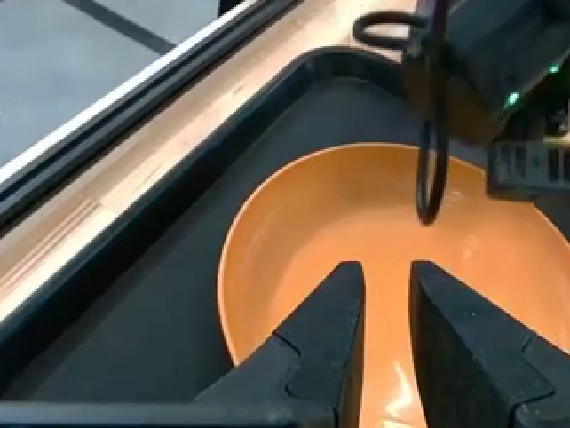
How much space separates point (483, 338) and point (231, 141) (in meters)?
0.377

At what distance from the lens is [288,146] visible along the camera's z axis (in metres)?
0.462

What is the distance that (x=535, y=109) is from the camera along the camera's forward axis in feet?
1.156

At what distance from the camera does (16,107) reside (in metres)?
1.618

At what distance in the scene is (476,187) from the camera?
41.8 cm

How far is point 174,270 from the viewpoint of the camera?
1.238 ft

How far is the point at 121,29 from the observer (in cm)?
189.9

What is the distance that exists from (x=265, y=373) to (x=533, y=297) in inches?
14.40

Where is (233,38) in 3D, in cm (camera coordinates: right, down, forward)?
(-4.6, -16.0, 52.3)

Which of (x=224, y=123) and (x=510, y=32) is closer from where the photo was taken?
(x=510, y=32)

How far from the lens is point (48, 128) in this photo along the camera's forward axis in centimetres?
158.1

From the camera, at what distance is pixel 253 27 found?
0.543 metres

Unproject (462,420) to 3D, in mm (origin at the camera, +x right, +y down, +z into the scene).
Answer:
(24, 27, 76)

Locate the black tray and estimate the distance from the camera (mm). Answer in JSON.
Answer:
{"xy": [213, 174], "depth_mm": 427}

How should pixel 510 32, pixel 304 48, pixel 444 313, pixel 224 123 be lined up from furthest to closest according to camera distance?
pixel 304 48 → pixel 224 123 → pixel 510 32 → pixel 444 313

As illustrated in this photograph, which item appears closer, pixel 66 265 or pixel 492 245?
pixel 66 265

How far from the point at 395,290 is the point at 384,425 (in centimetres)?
9.2

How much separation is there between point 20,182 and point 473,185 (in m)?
0.311
